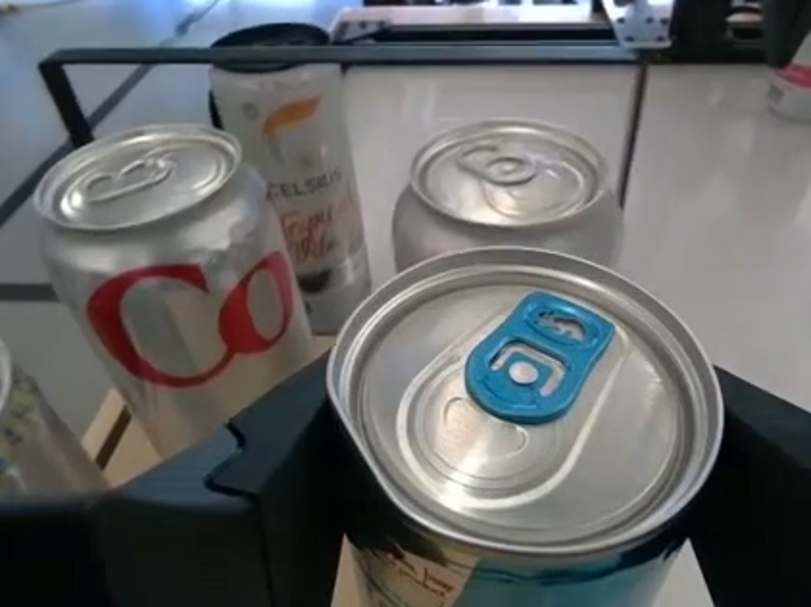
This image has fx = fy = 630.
(1) camera to the blue pull-tab distance pls
Roughly is fine.
Solution: 8 cm
